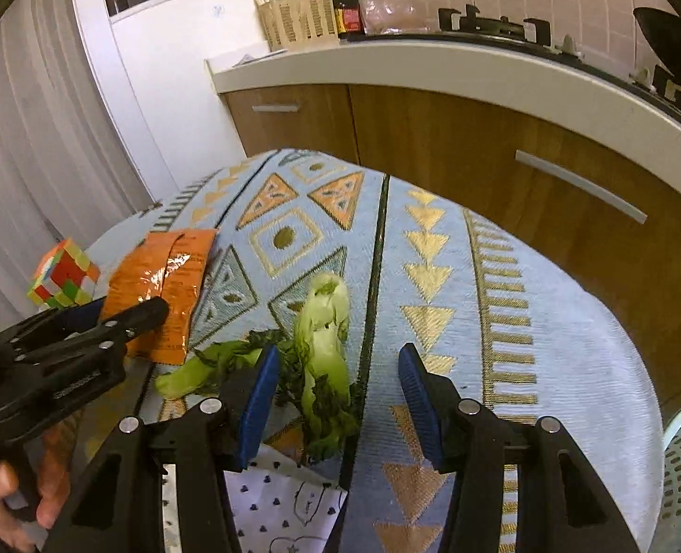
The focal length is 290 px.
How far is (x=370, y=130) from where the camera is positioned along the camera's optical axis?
350mm

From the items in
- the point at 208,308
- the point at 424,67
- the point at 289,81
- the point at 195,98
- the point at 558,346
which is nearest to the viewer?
the point at 558,346

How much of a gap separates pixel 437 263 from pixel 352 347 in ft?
0.228

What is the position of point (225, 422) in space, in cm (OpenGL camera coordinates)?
(-3.3, -4.2, -7.1)

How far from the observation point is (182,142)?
0.532 metres

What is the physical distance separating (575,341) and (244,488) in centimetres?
18.2

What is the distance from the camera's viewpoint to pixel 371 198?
8.19 inches

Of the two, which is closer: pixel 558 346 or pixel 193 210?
pixel 558 346

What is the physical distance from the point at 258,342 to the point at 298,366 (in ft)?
0.079

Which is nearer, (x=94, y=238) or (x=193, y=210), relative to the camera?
(x=193, y=210)

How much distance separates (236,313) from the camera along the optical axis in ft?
0.546

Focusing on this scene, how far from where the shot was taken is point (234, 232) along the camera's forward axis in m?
0.211

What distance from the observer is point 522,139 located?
208 millimetres

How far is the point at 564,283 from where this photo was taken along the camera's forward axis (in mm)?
145

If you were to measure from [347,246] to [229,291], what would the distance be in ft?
0.267

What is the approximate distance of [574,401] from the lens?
9.9 cm

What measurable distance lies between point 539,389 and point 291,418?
121 millimetres

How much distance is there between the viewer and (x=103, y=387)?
9.3 centimetres

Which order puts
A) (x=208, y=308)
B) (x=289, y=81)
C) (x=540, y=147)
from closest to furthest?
(x=208, y=308), (x=540, y=147), (x=289, y=81)

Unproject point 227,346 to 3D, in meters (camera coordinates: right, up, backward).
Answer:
(-0.056, -0.034, -0.132)

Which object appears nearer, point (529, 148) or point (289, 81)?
point (529, 148)

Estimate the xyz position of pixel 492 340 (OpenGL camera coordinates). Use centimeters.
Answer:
(7.6, -3.2, -12.8)

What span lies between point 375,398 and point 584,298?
150mm
